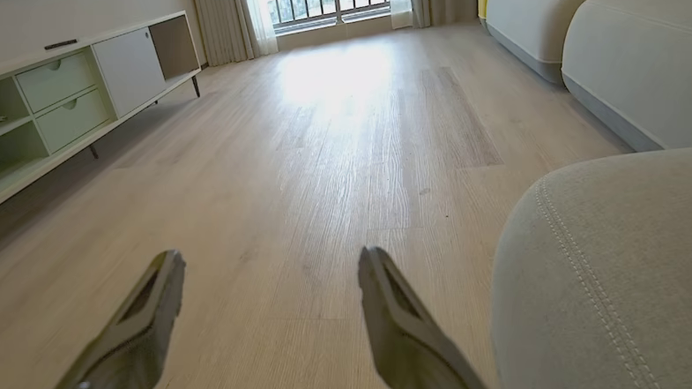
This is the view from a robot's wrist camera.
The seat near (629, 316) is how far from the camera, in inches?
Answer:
12.1
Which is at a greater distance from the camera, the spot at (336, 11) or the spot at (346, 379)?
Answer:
spot at (336, 11)
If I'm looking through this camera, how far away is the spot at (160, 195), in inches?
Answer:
54.5
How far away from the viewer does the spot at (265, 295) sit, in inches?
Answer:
34.7
